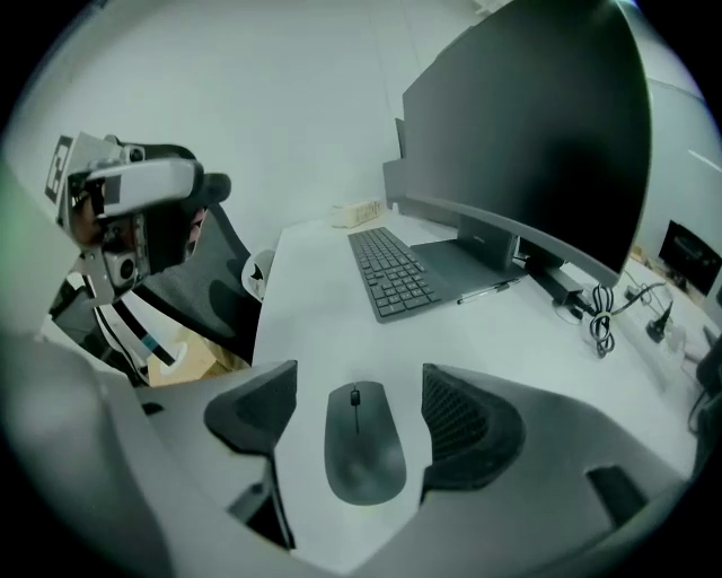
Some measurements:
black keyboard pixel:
(x=388, y=271)
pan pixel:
Not found
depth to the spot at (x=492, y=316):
8.4 inches
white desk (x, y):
(x=311, y=295)
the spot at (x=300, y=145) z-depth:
31.2 inches
